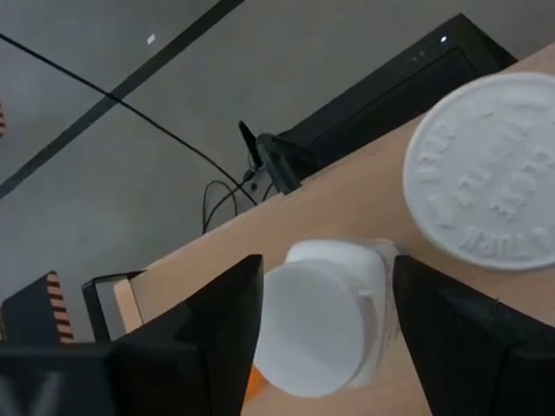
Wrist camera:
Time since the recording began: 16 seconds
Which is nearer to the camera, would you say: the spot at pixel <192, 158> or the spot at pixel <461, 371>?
the spot at pixel <461, 371>
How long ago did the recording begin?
16 seconds ago
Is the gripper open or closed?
The gripper is open.
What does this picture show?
It shows a close view from above of a white-capped bottle between black gripper fingers on a tan table, with a large white lid nearby.
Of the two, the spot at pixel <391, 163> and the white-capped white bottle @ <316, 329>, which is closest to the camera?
the white-capped white bottle @ <316, 329>
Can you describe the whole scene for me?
Two black gripper fingers reach over a light tan tabletop, with a white bottle with a round white cap between them. A large round white lid with raised lettering is on the right, and a bit of something orange shows beside the bottle. Beyond the table edge are a grey floor with a dark stripe, a thin cable and some black equipment.
